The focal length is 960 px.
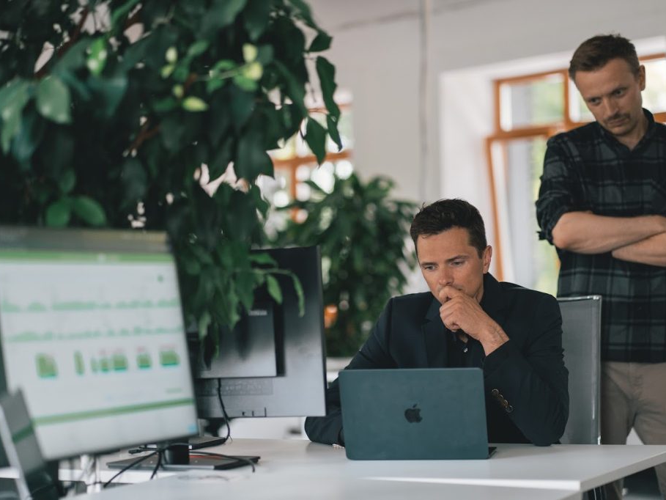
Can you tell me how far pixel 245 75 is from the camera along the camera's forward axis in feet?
4.89

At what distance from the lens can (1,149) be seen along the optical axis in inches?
61.8

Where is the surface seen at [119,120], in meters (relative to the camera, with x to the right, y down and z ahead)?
(-0.36, -0.22, 1.62)

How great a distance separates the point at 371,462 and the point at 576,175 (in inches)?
51.7

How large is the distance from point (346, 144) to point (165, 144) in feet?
17.6

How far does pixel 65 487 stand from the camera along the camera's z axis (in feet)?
7.23

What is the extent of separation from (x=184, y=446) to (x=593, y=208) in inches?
59.2

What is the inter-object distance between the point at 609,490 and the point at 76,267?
1855 millimetres

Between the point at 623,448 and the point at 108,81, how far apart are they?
138 cm

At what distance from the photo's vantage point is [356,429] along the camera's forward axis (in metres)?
2.04

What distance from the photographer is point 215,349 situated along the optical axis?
6.91 ft

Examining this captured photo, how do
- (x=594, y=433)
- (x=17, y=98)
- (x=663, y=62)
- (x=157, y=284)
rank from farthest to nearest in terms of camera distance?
(x=663, y=62), (x=594, y=433), (x=157, y=284), (x=17, y=98)

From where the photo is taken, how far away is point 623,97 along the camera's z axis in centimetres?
283

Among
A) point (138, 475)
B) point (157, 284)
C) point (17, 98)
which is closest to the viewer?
point (17, 98)

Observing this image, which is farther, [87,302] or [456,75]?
[456,75]

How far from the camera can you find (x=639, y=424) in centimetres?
282

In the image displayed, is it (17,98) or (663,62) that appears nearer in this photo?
(17,98)

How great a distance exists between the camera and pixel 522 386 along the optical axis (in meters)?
2.21

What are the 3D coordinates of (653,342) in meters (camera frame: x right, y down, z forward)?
(0.93, 0.27, 2.77)

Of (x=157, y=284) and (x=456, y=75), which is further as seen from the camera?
(x=456, y=75)

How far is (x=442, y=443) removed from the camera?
6.52 feet

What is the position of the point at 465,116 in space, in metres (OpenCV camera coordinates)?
(0.86, -0.87, 6.22)

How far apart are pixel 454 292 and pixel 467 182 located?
3904 millimetres
